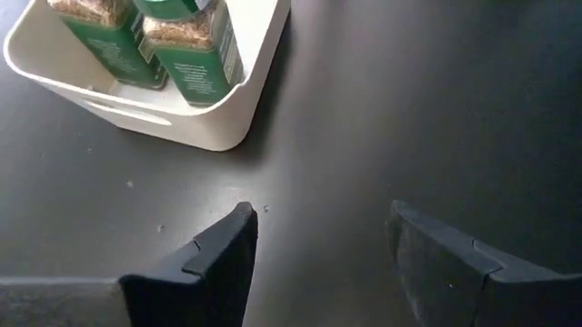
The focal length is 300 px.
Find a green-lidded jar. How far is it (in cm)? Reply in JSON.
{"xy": [188, 32], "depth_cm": 16.4}
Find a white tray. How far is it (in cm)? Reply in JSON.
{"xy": [47, 55], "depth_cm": 18.6}
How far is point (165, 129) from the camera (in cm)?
20.3
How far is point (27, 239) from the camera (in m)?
0.216
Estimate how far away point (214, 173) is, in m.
0.233
